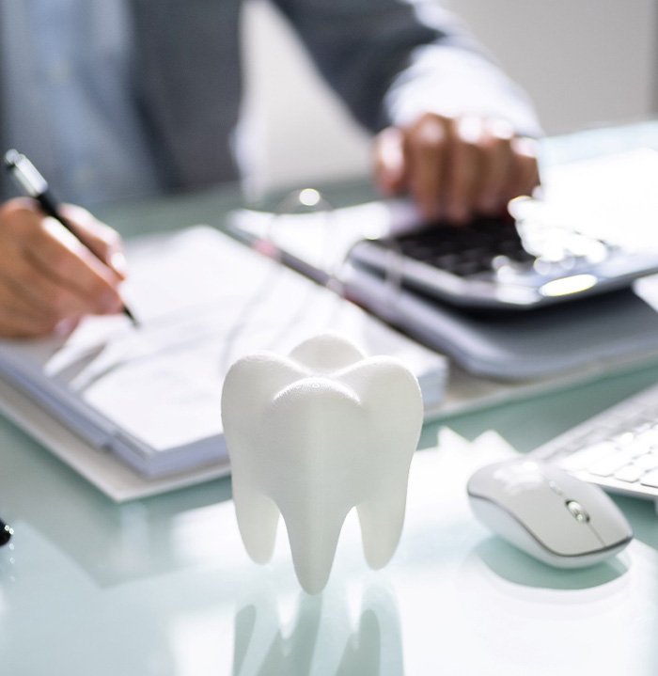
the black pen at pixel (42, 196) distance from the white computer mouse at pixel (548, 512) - 14.7 inches
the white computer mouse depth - 26.9 inches
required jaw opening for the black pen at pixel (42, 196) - 0.4 inches
